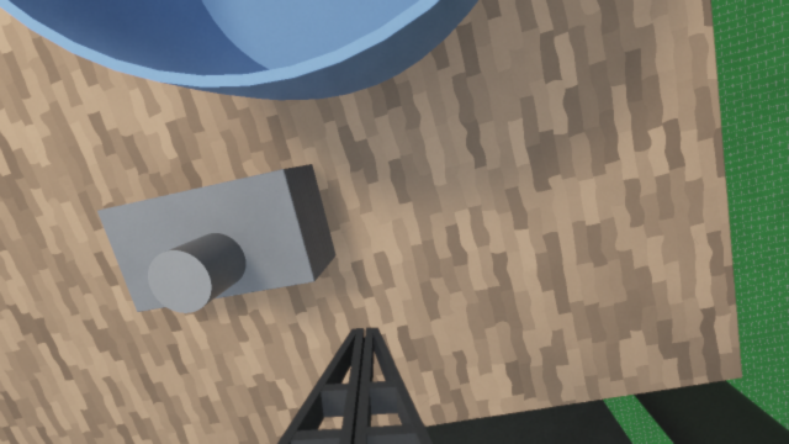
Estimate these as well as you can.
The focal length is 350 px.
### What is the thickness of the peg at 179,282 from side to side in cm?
4

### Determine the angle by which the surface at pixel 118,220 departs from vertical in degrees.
90

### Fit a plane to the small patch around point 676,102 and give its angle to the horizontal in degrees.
0

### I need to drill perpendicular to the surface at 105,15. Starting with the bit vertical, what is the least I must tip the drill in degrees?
85

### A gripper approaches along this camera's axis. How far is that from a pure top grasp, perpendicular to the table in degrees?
14

